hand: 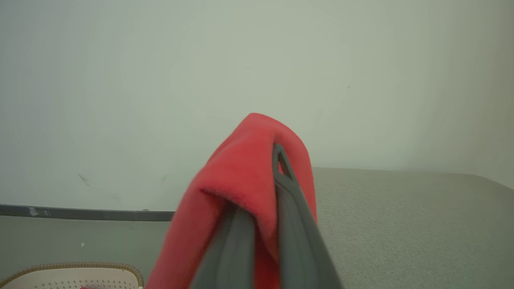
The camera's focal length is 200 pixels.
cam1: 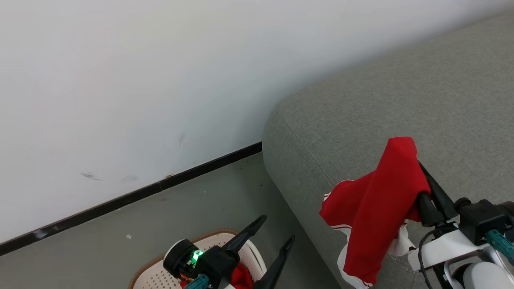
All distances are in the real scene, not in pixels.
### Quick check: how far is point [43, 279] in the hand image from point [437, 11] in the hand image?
About 1181 mm.

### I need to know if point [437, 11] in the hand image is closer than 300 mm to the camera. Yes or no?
No.

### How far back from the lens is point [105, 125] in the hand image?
It's roughly 565 mm from the lens.

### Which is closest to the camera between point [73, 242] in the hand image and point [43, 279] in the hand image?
I'd say point [43, 279] in the hand image.

